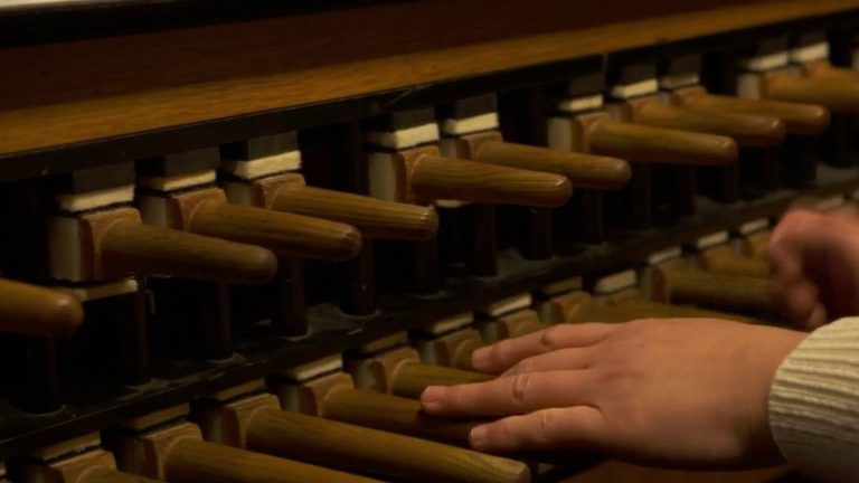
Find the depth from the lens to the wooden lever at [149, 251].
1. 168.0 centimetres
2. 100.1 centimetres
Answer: 2
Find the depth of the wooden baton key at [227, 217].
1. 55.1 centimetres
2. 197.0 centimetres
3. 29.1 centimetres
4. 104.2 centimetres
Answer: 4
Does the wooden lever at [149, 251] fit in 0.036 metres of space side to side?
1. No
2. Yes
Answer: 2
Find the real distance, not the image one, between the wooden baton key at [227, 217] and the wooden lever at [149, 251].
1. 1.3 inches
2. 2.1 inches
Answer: 2
